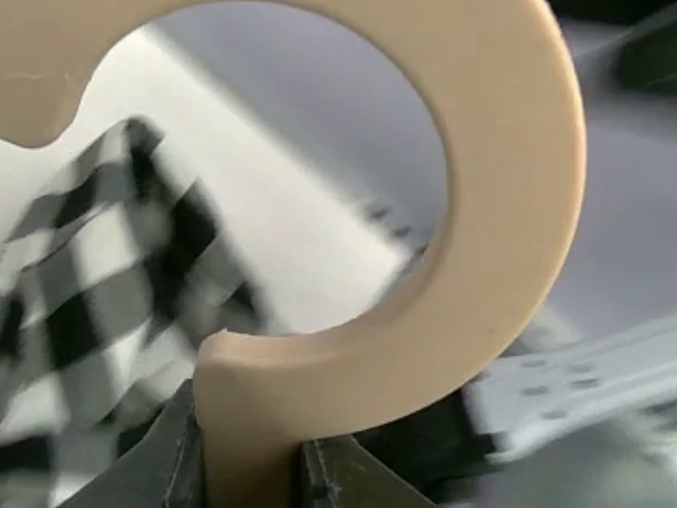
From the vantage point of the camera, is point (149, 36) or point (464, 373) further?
point (149, 36)

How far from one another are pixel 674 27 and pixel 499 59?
3.98 inches

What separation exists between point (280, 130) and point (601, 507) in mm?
477

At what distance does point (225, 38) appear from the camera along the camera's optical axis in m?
0.781

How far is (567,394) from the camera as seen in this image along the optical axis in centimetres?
46.2

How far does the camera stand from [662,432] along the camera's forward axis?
31.02 inches

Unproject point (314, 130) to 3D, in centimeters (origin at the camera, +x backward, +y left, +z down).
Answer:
(-77.7, 2.7, -12.8)

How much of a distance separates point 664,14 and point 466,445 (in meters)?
0.342

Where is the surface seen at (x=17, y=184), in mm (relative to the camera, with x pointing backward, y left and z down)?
(-564, 255, -55)

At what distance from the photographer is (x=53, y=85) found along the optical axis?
85 mm

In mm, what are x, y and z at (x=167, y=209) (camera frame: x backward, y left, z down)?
(-530, 125, -33)

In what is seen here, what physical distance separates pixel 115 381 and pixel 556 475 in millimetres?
437

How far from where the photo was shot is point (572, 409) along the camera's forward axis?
458 millimetres

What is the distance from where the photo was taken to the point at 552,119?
0.283 feet

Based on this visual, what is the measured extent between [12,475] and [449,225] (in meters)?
0.393

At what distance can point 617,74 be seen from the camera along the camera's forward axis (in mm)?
169

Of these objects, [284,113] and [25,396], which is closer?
[25,396]

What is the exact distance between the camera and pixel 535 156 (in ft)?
0.288

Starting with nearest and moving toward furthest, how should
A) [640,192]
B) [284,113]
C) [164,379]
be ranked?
[164,379], [640,192], [284,113]

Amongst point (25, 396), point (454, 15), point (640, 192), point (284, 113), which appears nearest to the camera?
point (454, 15)

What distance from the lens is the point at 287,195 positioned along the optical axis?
704 mm

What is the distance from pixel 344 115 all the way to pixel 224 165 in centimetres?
15.9

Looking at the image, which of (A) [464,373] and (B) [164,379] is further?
(B) [164,379]
